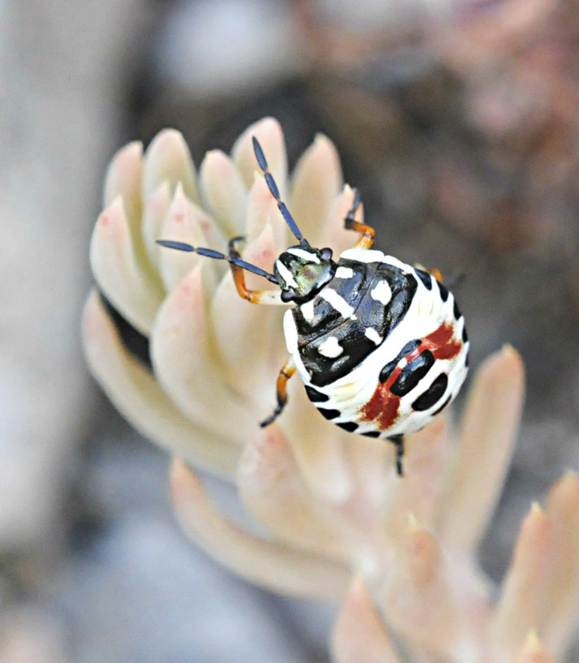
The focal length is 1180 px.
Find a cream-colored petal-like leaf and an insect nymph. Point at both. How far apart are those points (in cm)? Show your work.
Cream-colored petal-like leaf: pixel (484, 449), depth ≈ 5.0 cm
Insect nymph: pixel (359, 330), depth ≈ 4.2 cm
Gap in the image plane ≈ 0.8 cm
Depth gap = 5.0 - 4.2 = 0.8 cm
Total distance = √(gap in the image plane² + depth gap²) = √(0.8² + 0.8²) = 1.1 cm
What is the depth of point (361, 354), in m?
0.042
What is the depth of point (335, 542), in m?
0.049
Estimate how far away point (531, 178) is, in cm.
6.5
